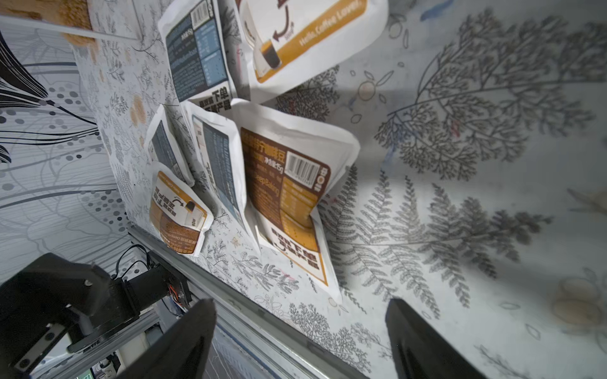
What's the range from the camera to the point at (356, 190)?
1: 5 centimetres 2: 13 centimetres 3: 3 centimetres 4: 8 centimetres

2

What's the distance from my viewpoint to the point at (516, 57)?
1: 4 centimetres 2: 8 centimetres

2

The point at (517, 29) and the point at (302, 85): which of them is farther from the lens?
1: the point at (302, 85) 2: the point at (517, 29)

1

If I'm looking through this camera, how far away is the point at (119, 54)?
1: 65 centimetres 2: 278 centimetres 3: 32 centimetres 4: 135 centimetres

3

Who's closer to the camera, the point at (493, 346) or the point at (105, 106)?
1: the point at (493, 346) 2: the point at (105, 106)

1

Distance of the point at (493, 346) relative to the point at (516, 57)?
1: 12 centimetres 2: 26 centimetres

1

